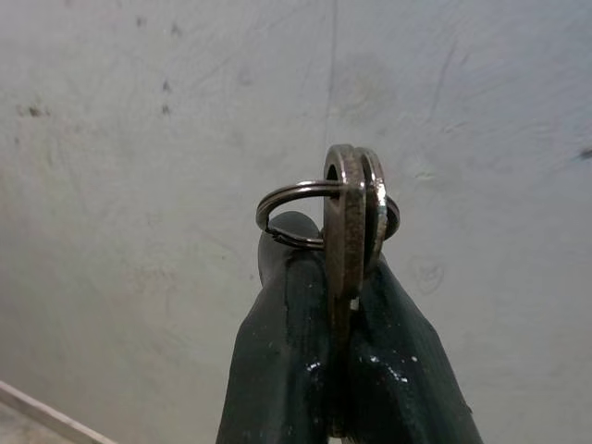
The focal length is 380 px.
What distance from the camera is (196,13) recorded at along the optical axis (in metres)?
0.31

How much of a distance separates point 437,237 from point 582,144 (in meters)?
0.12

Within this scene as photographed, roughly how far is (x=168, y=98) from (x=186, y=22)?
0.07m

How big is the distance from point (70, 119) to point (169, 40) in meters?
0.17

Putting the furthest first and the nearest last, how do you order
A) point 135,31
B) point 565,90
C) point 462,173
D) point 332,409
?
1. point 135,31
2. point 462,173
3. point 565,90
4. point 332,409

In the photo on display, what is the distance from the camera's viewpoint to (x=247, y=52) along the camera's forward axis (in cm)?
30.3

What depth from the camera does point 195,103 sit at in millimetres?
342

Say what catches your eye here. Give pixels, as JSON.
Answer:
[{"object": "metal ring", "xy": [283, 200]}]

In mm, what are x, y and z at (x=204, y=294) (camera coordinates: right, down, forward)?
(-107, 82, 442)

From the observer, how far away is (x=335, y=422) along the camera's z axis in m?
0.06

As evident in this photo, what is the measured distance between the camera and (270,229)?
0.09 metres

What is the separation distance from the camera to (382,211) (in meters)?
0.07

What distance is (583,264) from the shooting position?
0.27m

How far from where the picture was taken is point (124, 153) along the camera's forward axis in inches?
15.87

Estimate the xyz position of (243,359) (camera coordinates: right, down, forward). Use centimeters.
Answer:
(-0.8, 2.2, 6.1)

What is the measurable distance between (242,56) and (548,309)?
12.57 inches

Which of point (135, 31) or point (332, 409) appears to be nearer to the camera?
point (332, 409)

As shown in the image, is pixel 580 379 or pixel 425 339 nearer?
pixel 425 339
